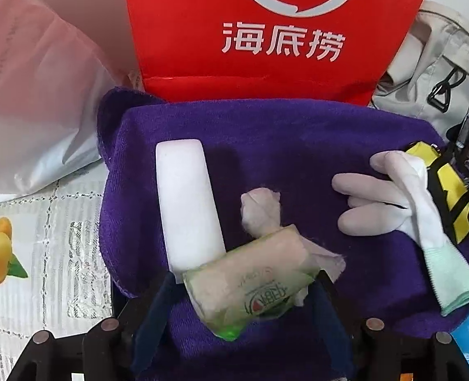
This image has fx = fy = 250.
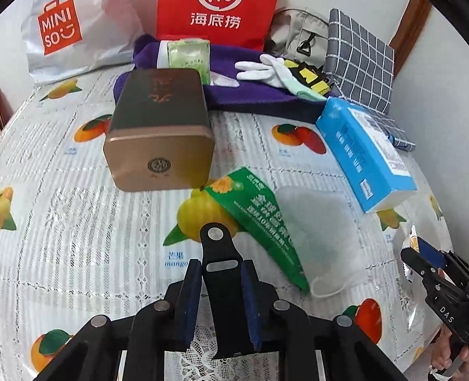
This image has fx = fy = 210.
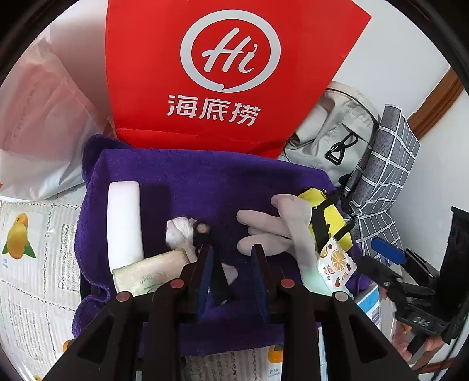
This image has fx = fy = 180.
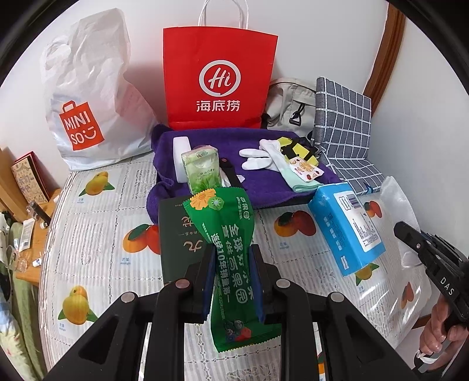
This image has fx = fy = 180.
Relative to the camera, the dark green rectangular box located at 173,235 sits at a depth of eight inches.
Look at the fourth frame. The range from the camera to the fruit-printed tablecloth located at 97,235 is nine inches.
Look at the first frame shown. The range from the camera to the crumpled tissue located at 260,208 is seven inches.
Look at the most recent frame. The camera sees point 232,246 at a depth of five inches.
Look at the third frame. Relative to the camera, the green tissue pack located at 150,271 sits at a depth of four inches.
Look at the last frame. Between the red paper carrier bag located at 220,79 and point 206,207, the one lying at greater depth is the red paper carrier bag located at 220,79.
